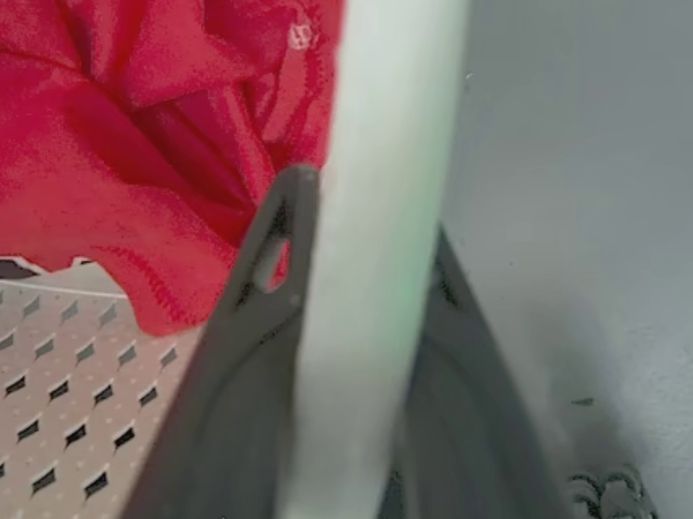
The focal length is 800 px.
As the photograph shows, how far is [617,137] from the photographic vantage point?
0.432 metres

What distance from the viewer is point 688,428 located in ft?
1.542

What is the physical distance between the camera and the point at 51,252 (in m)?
0.210

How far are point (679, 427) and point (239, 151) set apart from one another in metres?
0.353

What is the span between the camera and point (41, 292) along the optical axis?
0.257 m

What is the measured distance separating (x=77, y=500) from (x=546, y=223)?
1.041 ft

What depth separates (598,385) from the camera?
0.473m

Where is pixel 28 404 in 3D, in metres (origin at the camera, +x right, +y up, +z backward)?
(-0.086, -0.038, -0.222)

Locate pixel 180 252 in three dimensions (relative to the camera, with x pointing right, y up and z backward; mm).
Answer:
(-44, 2, -212)

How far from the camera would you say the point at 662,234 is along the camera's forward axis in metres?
0.442

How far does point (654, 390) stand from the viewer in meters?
0.467

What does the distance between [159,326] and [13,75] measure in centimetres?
8.1

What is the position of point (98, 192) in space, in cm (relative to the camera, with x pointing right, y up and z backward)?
(-6.3, 1.7, -20.1)

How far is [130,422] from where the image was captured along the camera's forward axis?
21.8 cm

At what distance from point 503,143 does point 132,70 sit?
274 millimetres

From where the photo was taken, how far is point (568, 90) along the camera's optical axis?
0.429 metres
